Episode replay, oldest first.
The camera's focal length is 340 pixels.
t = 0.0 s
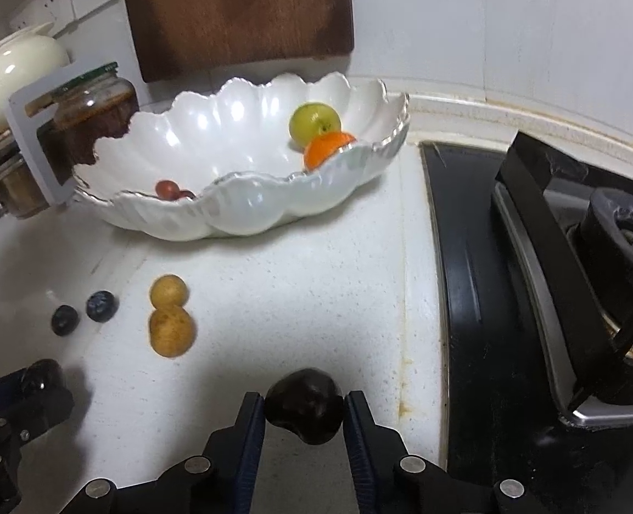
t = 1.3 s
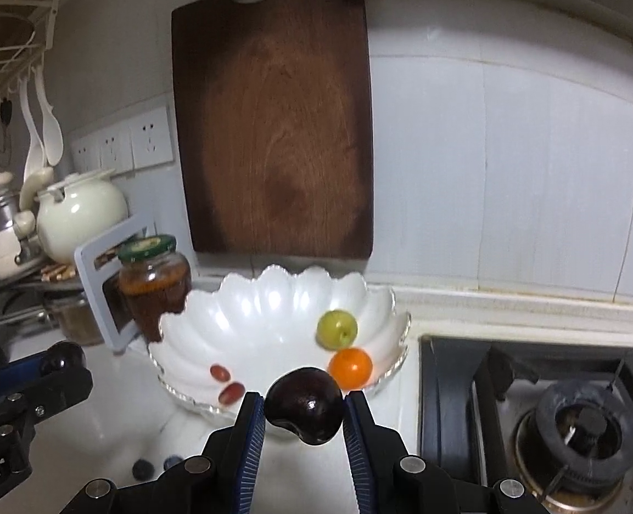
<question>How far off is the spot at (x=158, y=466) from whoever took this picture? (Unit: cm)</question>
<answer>24.7</answer>
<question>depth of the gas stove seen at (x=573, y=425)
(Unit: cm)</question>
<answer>20.2</answer>
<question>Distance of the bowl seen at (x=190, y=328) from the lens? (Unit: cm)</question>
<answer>39.8</answer>
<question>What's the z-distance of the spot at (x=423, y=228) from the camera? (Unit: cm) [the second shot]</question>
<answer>43.8</answer>
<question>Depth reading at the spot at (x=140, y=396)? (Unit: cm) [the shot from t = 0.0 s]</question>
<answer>14.7</answer>
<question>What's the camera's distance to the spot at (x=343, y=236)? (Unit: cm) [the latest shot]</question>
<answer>43.2</answer>
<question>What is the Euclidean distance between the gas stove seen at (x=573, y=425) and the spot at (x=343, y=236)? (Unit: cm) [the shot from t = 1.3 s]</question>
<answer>33.9</answer>
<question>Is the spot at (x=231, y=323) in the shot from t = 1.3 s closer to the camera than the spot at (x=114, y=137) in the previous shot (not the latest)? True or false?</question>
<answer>false</answer>
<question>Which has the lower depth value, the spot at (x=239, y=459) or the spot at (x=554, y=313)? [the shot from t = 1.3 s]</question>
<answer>spot at (x=239, y=459)</answer>
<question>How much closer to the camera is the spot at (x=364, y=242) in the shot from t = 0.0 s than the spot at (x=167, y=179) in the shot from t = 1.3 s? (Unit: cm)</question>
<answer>27.6</answer>
